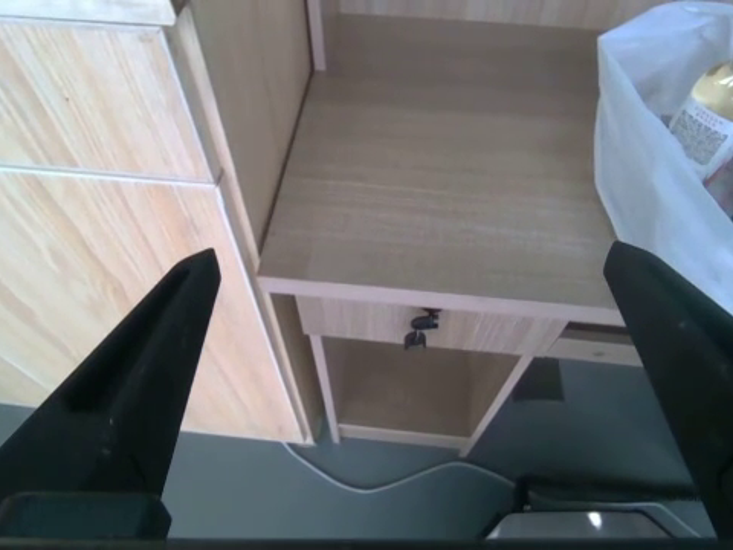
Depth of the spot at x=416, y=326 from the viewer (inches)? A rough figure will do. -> 20
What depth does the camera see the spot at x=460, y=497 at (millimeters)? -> 1001
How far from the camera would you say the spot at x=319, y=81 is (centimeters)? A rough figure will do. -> 62
